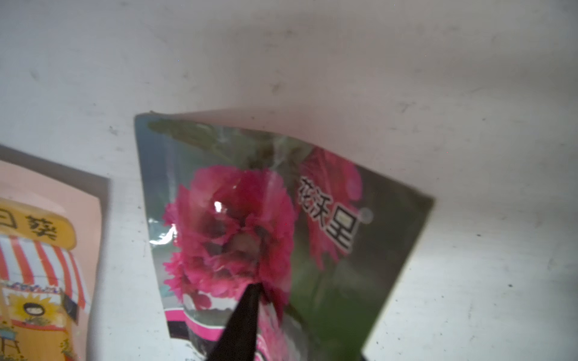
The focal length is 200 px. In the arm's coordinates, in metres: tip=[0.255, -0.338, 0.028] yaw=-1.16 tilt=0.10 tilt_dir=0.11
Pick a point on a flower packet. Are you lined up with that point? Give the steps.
Flower packet: pixel (49, 214)
Where the gripper would land: (285, 266)
Offset right in the image: about -0.113 m
Offset up in the image: about 0.031 m
Image right, in the arm's axes = (cos(yaw), sin(yaw)) = (cos(-1.16), sin(-1.16)) = (0.399, -0.917)
Image up, in the arm's axes = (-sin(yaw), cos(yaw)) = (0.917, 0.399)
Move = offset right * image right + offset up * image up = -0.113 * (0.399, -0.917) + 0.031 * (0.917, 0.399) = (-0.017, 0.116) m
New position = tip + move = (0.255, -0.338) + (-0.017, 0.116) = (0.238, -0.222) m
Length of the move = sqrt((-0.017)^2 + 0.116^2) = 0.117 m
Lined up (within 0.02 m)? 0.117 >= 0.02, so no
